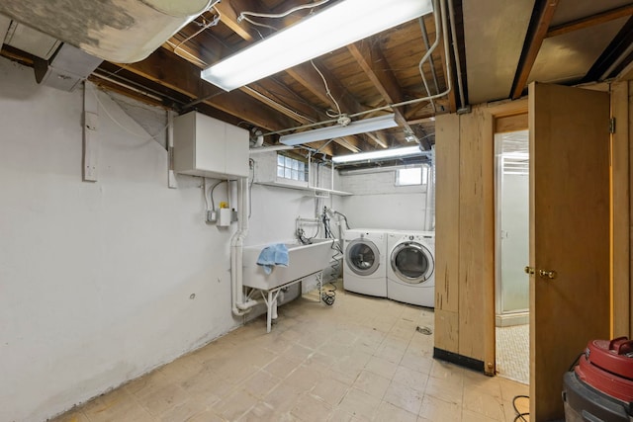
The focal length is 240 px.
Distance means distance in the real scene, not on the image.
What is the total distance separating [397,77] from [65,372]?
3.33 m

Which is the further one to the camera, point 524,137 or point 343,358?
point 524,137

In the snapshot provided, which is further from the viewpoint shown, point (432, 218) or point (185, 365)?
point (432, 218)

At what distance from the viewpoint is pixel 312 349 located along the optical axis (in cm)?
246

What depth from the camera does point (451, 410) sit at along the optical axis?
1.70 metres

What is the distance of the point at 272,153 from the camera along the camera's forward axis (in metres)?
3.49

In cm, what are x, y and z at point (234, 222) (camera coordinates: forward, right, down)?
(287, -96, 14)

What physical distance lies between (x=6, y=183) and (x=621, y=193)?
12.5 feet

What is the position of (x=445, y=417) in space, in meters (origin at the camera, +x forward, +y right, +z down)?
(1.64, 0.87, 1.39)

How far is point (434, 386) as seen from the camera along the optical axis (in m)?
1.93

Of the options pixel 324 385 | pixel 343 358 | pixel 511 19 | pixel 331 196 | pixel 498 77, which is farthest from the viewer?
pixel 331 196

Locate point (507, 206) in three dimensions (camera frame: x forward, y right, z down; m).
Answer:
(3.11, 2.44, -0.06)

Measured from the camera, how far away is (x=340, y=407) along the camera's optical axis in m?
1.73

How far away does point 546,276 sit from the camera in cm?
146

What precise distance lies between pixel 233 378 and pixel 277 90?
251 cm

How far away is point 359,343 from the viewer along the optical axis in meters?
2.57

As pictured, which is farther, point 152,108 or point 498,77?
point 152,108

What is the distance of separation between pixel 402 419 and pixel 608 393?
1081mm

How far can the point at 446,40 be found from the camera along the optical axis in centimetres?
124

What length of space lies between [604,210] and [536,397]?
1213 mm

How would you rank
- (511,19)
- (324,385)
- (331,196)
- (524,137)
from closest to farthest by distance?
(511,19), (324,385), (524,137), (331,196)

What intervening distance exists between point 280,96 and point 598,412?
2747mm

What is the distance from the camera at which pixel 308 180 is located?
435 centimetres
